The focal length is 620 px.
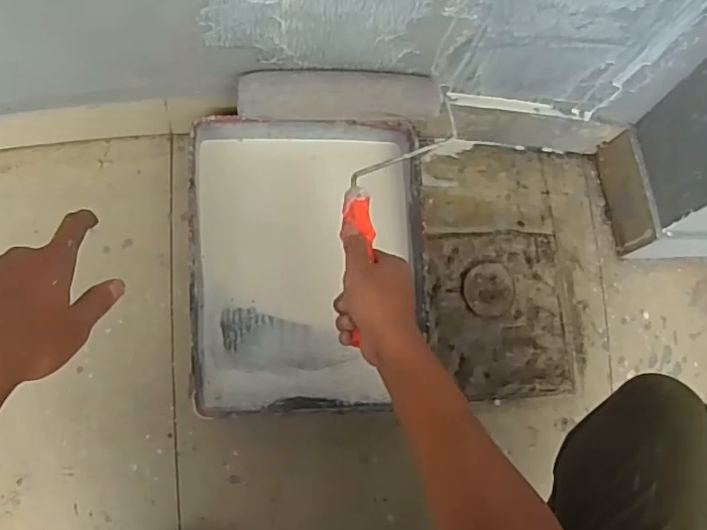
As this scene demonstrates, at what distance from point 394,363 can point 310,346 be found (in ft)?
0.779

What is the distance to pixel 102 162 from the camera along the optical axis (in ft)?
2.511

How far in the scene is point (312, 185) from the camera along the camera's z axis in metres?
0.776

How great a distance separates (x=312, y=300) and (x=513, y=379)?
28.9 cm

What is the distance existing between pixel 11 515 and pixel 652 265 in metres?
0.976

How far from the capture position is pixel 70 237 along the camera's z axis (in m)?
0.384

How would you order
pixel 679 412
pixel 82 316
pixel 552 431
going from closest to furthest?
pixel 82 316 → pixel 679 412 → pixel 552 431

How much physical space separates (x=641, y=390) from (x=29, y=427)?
703 mm

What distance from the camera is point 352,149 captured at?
793 millimetres

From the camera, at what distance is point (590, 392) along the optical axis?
0.818 metres

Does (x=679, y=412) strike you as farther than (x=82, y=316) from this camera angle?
Yes

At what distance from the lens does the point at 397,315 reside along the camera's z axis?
513 millimetres

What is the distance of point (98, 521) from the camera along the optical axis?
648mm

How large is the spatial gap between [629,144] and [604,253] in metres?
0.165

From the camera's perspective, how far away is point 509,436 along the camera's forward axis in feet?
2.550

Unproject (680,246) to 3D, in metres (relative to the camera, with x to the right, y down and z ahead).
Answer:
(0.519, -0.048, 0.889)

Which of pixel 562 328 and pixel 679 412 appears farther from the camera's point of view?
pixel 562 328

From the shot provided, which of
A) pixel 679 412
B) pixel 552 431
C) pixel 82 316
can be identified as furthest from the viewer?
pixel 552 431

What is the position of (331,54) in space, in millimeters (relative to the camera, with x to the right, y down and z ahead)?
(-19, -238, 670)

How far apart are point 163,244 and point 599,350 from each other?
2.007 ft

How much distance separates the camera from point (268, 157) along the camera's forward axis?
77.9 centimetres

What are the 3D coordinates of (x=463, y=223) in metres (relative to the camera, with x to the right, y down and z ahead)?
(0.150, -0.059, 0.842)
